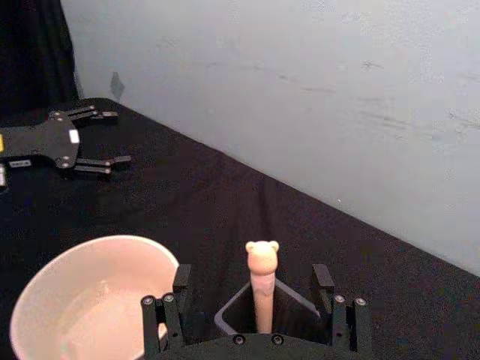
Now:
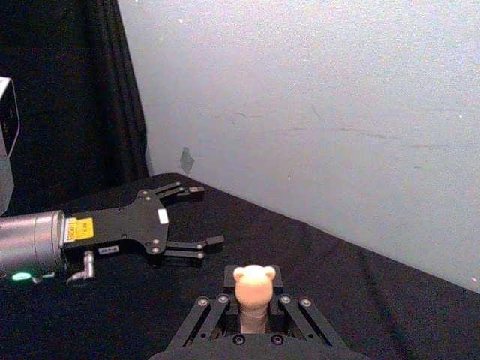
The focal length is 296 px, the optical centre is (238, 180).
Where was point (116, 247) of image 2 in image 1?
[28, 162]
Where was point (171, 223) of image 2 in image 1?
[96, 147]
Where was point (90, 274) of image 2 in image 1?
[1, 183]
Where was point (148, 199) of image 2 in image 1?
[60, 119]
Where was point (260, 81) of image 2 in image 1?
[185, 9]
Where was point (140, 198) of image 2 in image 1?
[52, 118]
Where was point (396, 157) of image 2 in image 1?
[294, 98]
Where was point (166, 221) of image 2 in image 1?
[76, 141]
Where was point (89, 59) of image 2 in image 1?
out of view
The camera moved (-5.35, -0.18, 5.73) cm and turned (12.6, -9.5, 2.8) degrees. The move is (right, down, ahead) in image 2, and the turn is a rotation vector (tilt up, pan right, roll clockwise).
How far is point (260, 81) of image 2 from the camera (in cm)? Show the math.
Same point in image 1: (185, 9)
Lens distortion: small
Without the rotation = (185, 9) rotated by (-12.6, 9.5, -2.8) degrees = (231, 90)
Parallax in x = 231 − 260 = -29 px
Pixels from centre = 231 − 238 = -7 px
Depth = (focal length × move right − pixels from centre × move ahead) / parallax = (296 × (-5.35) − (-7) × 5.73) / (-29) = (-1583.6 − (-40.11)) / (-29) = -1543.49 / (-29) = 53.2 cm
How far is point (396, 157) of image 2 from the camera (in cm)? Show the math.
Same point in image 1: (294, 98)
Lens distortion: small
Without the rotation = (294, 98) rotated by (-12.6, 9.5, -2.8) degrees = (341, 159)
Parallax in x = 341 − 396 = -55 px
Pixels from centre = 341 − 238 = 103 px
Depth = (focal length × move right − pixels from centre × move ahead) / parallax = (296 × (-5.35) − 103 × 5.73) / (-55) = (-1583.6 − 590.19) / (-55) = -2173.79 / (-55) = 39.5 cm
